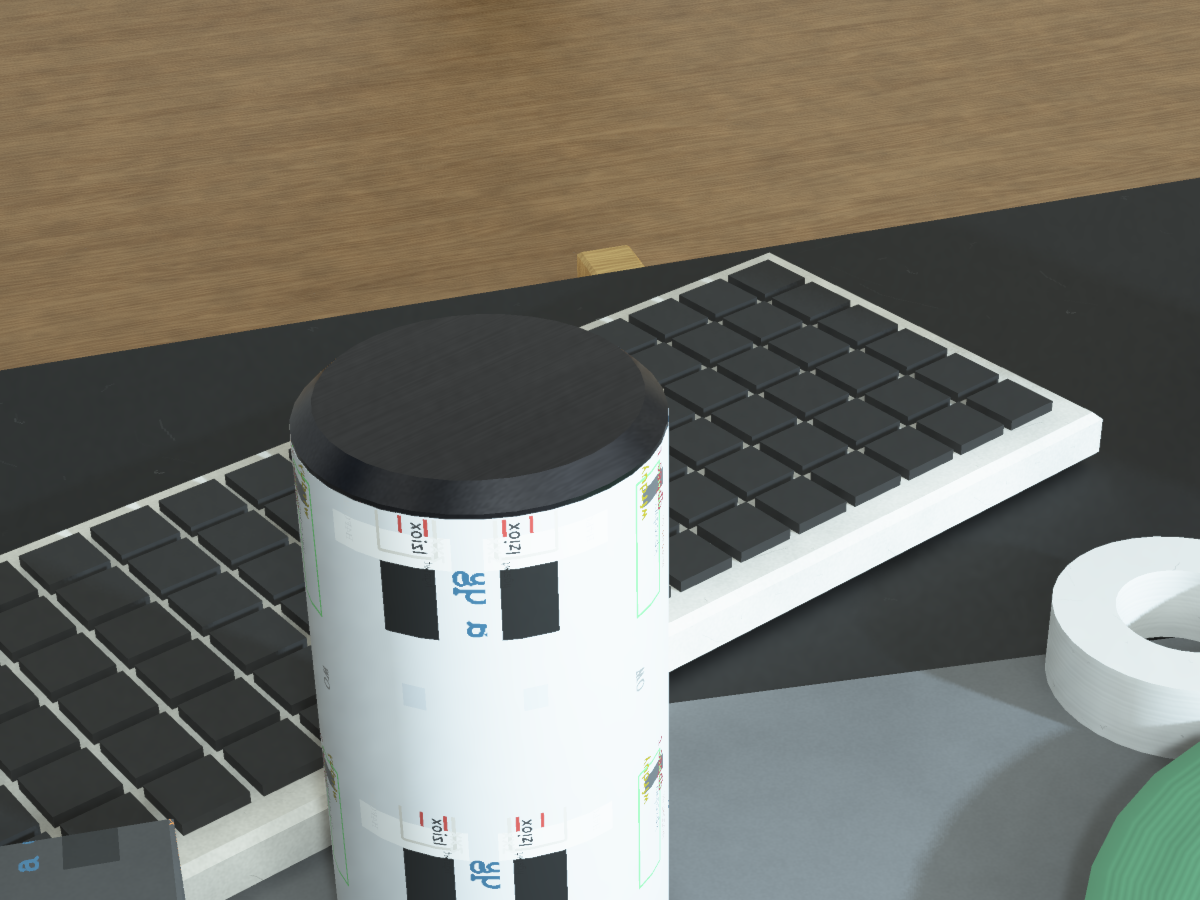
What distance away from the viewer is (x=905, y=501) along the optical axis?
55.3cm

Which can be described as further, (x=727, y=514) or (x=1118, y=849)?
(x=727, y=514)

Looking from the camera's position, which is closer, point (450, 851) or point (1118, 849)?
point (450, 851)

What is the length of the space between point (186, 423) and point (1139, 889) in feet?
1.001

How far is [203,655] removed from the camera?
49.7 cm

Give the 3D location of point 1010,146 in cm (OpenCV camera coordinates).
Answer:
(55.9, -41.4, 302.7)

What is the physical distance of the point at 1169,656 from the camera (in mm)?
488

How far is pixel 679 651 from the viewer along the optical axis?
514 millimetres

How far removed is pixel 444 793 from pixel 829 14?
3.194 metres

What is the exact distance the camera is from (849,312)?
63.3 centimetres

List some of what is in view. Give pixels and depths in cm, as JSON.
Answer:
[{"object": "can", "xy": [489, 611], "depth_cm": 36.9}]

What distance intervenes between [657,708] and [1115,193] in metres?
0.395

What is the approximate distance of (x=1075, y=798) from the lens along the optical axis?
18.78 inches

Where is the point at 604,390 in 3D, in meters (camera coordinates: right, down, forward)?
(0.001, -0.010, 0.385)

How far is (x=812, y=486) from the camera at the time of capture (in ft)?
1.817

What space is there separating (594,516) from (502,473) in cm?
1.7

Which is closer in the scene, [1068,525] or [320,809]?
[320,809]

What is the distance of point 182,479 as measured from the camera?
0.596 meters
